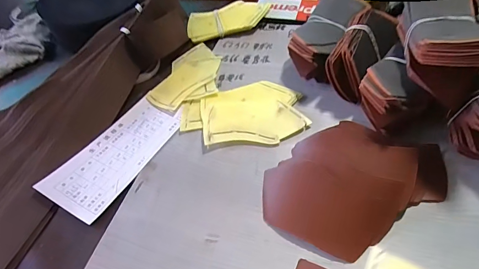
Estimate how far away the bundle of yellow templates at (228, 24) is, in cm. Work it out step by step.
Opposite edges: (186, 29), (270, 7)
Real size ≈ 15.3 cm
Size in pixels = √((270 − 186)² + (29 − 7)²) = 87 px
Focal length ≈ 310 px
Distance = focal length × real size / size in pixels = 310 × 15.3 / 87 = 54.5 cm
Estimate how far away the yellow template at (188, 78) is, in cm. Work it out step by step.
Opposite edges: (212, 51), (163, 110)
Real size ≈ 12.1 cm
Size in pixels = √((212 − 163)² + (110 − 51)²) = 77 px
Distance = focal length × real size / size in pixels = 310 × 12.1 / 77 = 48.7 cm
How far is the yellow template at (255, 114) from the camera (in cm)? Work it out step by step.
Opposite edges: (201, 125), (311, 121)
Real size ≈ 15.2 cm
Size in pixels = √((311 − 201)² + (125 − 121)²) = 110 px
Distance = focal length × real size / size in pixels = 310 × 15.2 / 110 = 42.8 cm
